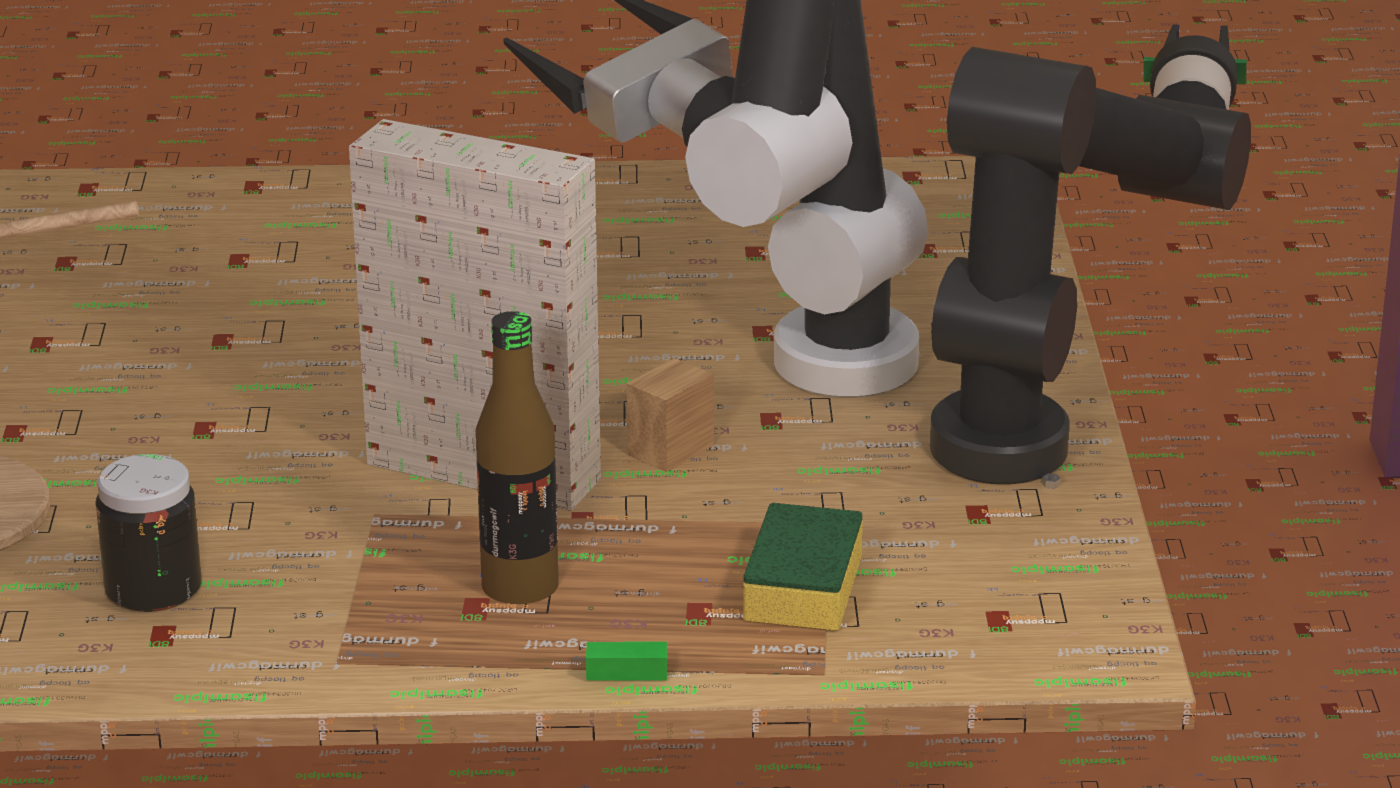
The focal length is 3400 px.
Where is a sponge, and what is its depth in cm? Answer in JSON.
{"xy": [803, 566], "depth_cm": 259.0}
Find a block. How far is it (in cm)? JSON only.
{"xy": [626, 661], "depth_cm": 251.9}
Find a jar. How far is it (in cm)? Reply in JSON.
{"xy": [148, 533], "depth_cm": 257.4}
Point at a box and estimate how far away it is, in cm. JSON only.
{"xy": [460, 269], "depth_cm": 268.2}
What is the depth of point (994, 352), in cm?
273.6
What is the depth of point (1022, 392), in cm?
276.6
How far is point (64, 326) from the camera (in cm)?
303.0
